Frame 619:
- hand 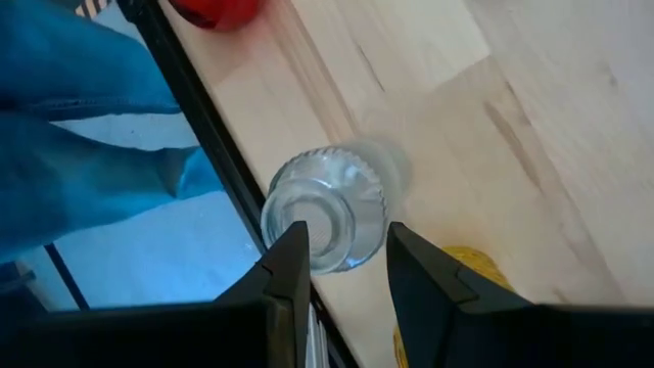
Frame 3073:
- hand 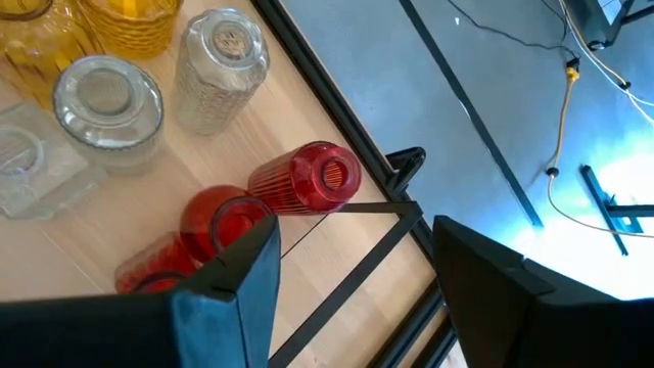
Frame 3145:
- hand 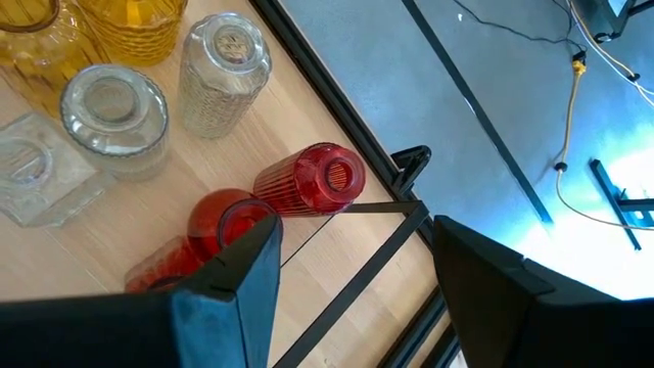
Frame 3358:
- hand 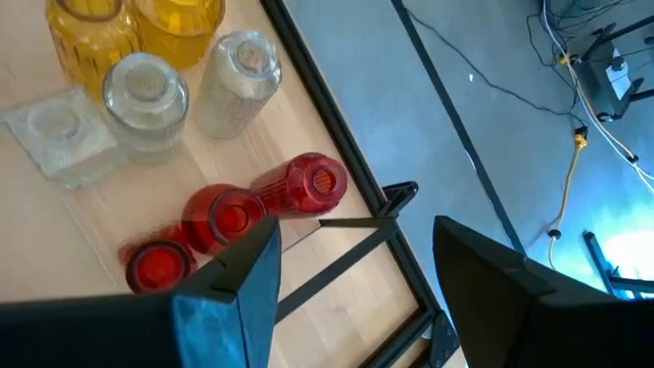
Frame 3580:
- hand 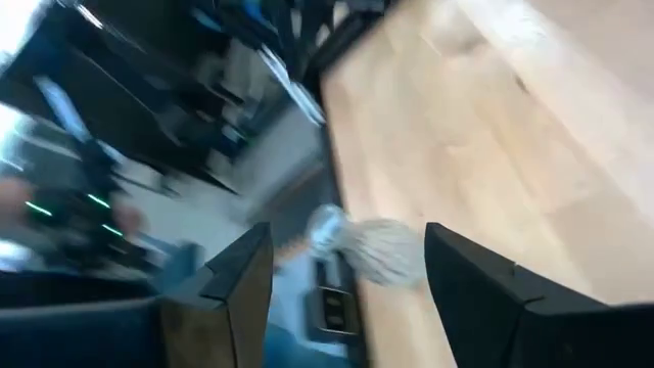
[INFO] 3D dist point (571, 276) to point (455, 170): 0.14 m
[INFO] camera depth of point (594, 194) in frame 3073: 2.34 m
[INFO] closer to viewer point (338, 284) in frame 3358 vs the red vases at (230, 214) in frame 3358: the red vases at (230, 214) in frame 3358
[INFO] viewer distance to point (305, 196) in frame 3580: 0.54 m
